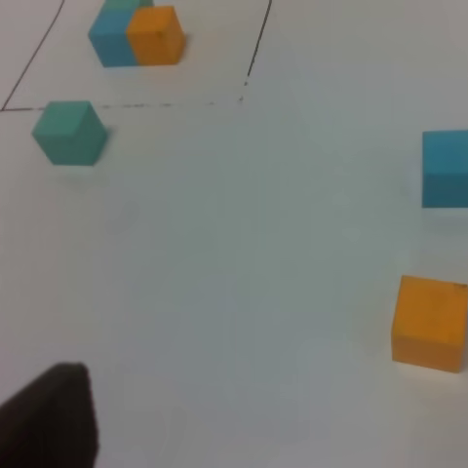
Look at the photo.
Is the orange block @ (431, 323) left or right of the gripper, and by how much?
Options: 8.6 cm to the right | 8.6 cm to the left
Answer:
8.6 cm to the right
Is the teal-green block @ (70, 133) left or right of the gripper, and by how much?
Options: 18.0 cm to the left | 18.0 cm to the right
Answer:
18.0 cm to the left
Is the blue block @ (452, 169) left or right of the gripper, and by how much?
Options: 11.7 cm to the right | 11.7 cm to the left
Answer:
11.7 cm to the right
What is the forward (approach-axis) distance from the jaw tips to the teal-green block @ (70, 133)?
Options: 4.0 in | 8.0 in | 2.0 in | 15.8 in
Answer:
15.8 in
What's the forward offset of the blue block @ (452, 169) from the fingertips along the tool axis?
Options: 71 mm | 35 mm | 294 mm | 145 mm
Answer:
294 mm
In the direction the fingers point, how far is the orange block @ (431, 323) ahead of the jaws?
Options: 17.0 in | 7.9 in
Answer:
7.9 in
